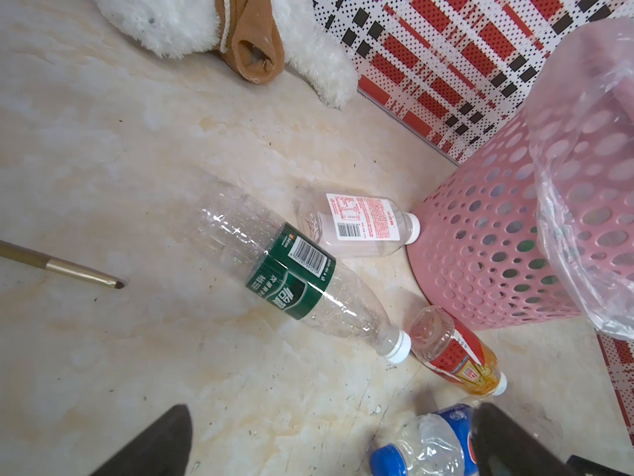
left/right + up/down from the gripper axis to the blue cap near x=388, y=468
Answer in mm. Right: 48 mm, then down: 170 mm.
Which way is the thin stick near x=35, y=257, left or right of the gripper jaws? Left.
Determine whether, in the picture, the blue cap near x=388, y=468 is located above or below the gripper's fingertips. Below.
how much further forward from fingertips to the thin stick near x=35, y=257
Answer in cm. 11.0 cm.
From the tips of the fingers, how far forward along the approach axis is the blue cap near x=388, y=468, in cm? 8.0 cm.
